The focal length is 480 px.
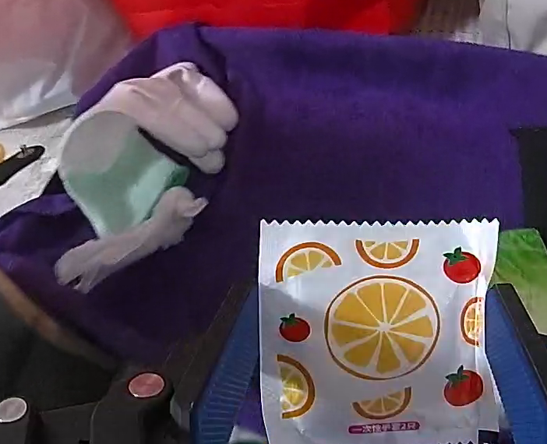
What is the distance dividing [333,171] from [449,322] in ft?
0.506

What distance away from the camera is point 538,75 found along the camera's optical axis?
0.685 feet

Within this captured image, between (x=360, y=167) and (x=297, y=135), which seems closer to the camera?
(x=360, y=167)

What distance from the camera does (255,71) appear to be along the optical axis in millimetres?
309

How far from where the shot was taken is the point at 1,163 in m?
0.407

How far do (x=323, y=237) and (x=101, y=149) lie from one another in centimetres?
20.5

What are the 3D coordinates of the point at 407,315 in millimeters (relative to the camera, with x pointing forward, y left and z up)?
(116, -33, -24)

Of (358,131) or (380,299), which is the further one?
(358,131)

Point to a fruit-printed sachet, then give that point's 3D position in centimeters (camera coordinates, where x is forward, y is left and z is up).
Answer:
[379, 331], at (11.7, -2.6, -2.8)

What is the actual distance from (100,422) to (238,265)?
0.585 feet

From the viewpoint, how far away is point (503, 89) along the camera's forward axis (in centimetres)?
22.3

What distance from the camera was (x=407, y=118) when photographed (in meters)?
0.256

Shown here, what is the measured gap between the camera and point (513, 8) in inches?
8.16

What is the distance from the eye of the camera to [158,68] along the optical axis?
33.8 centimetres

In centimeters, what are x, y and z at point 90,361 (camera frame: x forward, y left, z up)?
(22.9, 9.6, -7.2)

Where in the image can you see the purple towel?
[387, 140]

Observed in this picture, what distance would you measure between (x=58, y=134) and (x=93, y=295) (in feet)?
0.670

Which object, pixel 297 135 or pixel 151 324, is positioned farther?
pixel 297 135

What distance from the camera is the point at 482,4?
0.820 ft
